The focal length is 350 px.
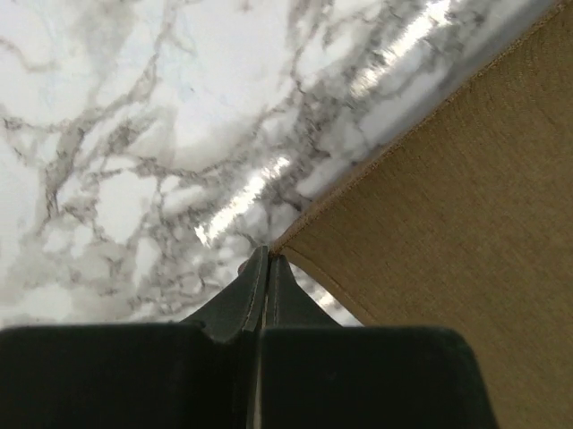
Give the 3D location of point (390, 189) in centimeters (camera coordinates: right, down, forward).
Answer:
(6.3, -1.8, 21.7)

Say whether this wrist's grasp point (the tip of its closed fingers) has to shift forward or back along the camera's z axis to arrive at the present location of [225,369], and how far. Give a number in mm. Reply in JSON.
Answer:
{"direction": "back", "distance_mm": 101}

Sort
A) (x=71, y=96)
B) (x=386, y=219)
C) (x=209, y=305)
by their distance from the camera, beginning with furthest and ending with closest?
1. (x=71, y=96)
2. (x=386, y=219)
3. (x=209, y=305)

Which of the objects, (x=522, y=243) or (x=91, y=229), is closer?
(x=522, y=243)

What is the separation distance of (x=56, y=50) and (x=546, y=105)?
0.320 m

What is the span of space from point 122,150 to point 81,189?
1.68 inches

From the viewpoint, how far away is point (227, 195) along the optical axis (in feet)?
0.812

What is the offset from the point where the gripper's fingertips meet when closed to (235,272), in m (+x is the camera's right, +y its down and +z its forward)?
(-0.033, 0.021, 0.109)

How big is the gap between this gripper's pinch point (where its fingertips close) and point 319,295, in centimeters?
11.2

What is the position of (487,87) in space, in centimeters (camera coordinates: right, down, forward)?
(12.1, -8.0, 21.2)

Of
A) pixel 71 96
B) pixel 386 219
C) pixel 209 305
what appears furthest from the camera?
pixel 71 96

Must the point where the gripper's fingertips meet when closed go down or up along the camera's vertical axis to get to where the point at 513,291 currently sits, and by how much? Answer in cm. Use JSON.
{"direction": "down", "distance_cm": 3.0}

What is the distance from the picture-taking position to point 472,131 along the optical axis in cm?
21.3

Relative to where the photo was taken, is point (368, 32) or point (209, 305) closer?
point (209, 305)

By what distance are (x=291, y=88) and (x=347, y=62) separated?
1.60 inches

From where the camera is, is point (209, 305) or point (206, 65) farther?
point (206, 65)

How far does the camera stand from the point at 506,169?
217 mm

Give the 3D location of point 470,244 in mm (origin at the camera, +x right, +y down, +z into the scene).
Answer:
(116, 16, 223)

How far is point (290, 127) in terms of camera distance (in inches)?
9.35

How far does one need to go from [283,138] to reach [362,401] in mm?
221

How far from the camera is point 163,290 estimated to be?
0.861 ft

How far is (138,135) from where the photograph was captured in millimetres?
242

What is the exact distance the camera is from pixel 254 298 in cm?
9.5

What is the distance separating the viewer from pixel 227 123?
23.8cm

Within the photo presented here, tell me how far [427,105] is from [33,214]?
0.291 m

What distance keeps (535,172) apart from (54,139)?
325 millimetres

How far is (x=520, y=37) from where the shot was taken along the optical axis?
21.2cm
